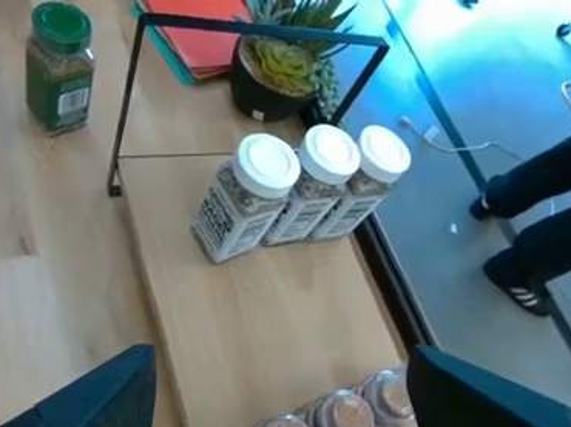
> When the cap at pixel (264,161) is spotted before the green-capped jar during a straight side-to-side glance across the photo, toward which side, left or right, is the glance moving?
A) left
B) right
A
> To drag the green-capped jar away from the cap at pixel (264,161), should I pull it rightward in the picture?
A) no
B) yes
A
